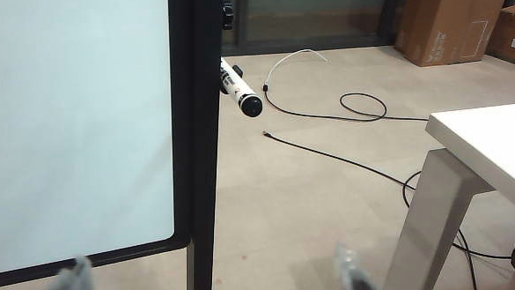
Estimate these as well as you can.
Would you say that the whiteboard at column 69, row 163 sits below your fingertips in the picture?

no

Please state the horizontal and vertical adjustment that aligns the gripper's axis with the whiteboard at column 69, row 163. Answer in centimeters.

13.8 cm to the left; 11.6 cm down

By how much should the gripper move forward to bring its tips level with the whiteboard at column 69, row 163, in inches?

7.2 in

